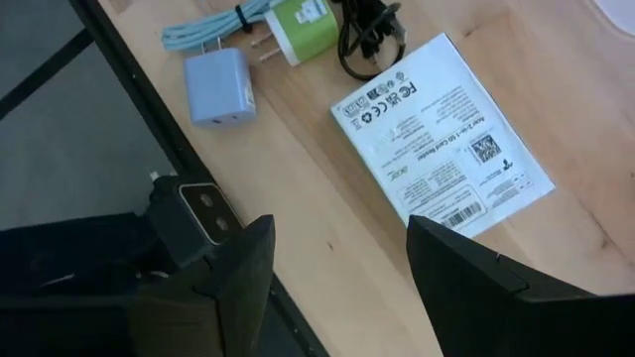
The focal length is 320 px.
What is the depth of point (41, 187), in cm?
118.3
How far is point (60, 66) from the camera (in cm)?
119.1
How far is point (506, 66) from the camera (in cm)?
20.7
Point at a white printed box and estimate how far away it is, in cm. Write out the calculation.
Location: (447, 134)
Edge pixels: (387, 69), (493, 225)
Span in pixels = sqrt((493 - 387)^2 + (225 - 69)^2) = 189 px
Real span ≈ 11.4 cm
Depth = focal length * real span / span in pixels = 320 * 11.4 / 189 = 19.3 cm
